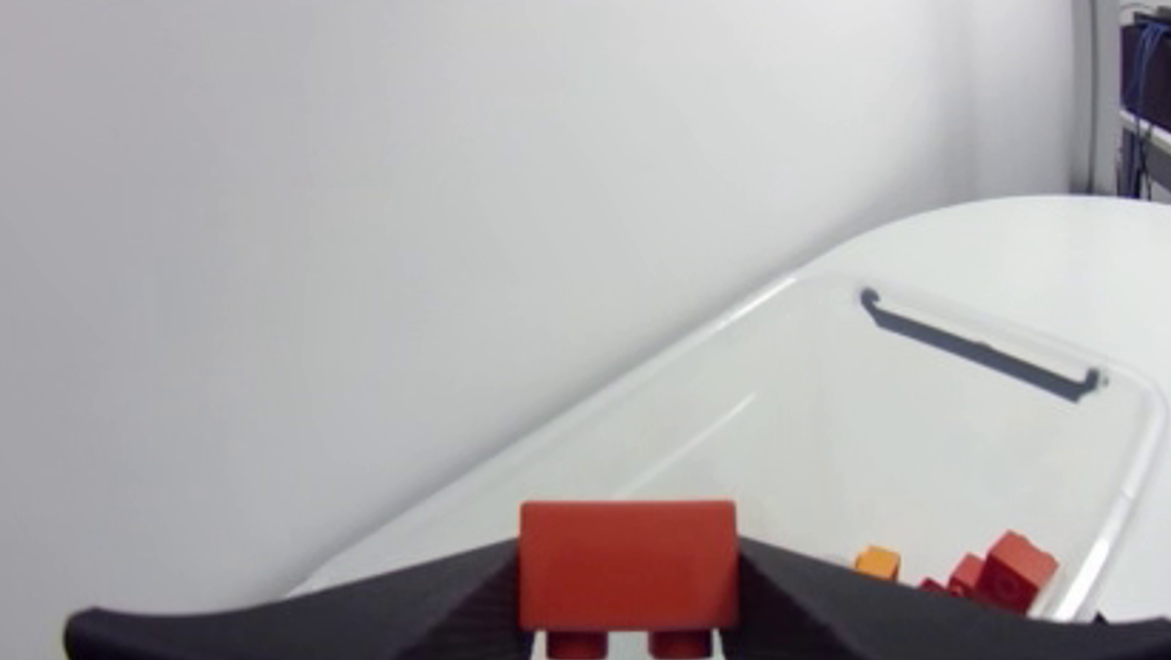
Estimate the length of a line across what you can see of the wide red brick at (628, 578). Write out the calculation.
Actual size ~ 2.0 cm
Edge pixels: (628, 502), (628, 630)
Size in the image = 630 - 502 = 128 px
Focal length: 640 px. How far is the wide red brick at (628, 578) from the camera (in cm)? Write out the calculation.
Depth = focal length * actual size / size in the image = 640 * 2.0 / 128 = 10.0 cm
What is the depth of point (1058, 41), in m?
1.02
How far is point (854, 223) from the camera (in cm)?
74.1
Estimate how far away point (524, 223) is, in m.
0.48
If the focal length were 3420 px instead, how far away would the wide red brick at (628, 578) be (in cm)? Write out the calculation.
Depth = focal length * actual size / size in the image = 3420 * 2.0 / 128 = 53.4 cm
